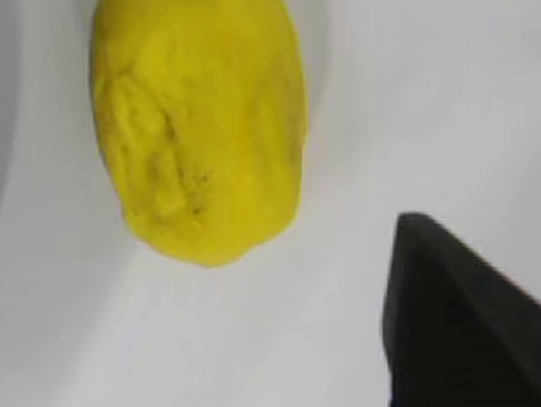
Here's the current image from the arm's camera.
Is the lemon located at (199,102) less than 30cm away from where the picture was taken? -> Yes
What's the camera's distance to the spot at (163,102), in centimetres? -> 17.4cm
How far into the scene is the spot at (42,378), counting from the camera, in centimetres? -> 23.1cm
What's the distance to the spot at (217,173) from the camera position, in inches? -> 7.1in
